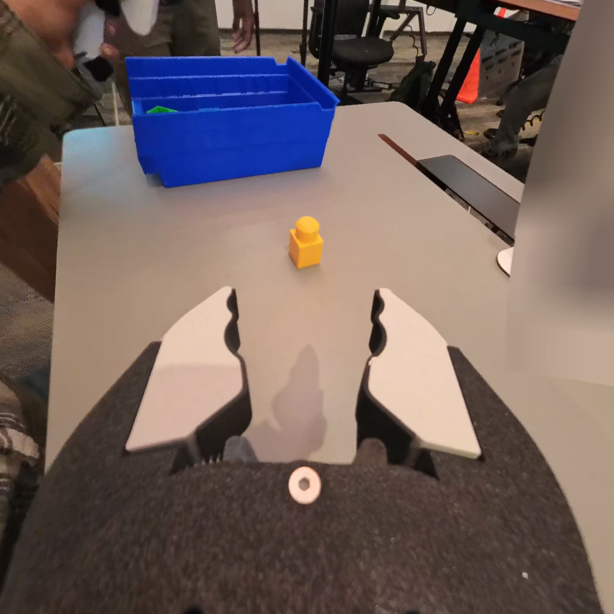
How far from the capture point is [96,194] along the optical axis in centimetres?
37.5

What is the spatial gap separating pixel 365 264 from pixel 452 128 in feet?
8.783

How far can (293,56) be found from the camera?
10.931ft

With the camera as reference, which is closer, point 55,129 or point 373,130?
point 55,129

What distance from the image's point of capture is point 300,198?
0.413 meters

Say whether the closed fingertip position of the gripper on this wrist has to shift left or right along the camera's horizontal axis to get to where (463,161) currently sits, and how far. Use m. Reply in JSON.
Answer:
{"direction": "right", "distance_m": 0.319}

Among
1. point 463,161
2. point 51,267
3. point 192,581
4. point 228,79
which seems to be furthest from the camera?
point 51,267

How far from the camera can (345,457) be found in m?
0.216

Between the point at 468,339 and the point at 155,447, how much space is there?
31.7cm

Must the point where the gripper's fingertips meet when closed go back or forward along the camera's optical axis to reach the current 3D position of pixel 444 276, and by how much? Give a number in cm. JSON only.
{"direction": "forward", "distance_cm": 19.9}

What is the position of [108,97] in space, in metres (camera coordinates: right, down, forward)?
(-1.737, -1.838, 2.255)

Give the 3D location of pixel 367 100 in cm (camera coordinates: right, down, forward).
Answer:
(62.8, -214.2, 266.8)

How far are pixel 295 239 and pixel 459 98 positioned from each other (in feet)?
12.500

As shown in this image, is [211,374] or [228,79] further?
[228,79]

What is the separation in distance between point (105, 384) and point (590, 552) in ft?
1.356

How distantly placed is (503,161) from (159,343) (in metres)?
2.912

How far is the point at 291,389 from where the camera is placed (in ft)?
0.800

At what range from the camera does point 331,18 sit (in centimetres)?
92.8

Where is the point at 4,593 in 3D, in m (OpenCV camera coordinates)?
(-0.047, 0.044, 0.040)

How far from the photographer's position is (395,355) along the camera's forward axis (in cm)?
8.5

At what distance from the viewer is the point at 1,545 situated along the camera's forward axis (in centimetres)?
20.3

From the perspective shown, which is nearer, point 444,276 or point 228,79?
point 444,276

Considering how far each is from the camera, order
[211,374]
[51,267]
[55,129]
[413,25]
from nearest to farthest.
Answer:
[211,374] → [55,129] → [51,267] → [413,25]

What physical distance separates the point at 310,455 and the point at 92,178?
1.627 ft

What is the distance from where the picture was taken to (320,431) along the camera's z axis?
226 mm

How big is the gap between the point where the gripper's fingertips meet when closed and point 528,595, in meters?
0.122

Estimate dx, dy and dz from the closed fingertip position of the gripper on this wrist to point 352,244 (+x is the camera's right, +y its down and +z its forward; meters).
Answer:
(0.065, -0.079, 0.220)
